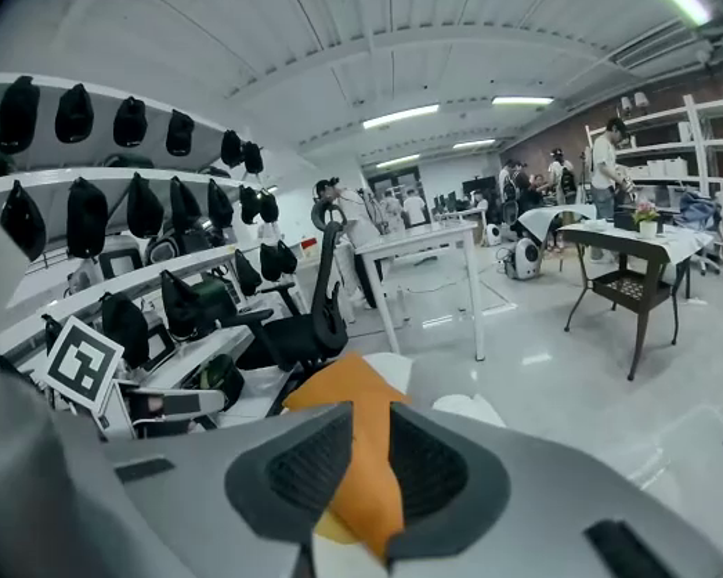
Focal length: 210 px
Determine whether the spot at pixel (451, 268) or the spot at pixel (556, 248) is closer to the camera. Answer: the spot at pixel (451, 268)
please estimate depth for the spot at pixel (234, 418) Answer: approx. 96.2 centimetres
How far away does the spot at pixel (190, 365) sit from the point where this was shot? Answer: approx. 69.6 centimetres
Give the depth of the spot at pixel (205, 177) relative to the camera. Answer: approx. 95.7 centimetres
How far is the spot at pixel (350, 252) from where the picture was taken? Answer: approx. 236.9 centimetres
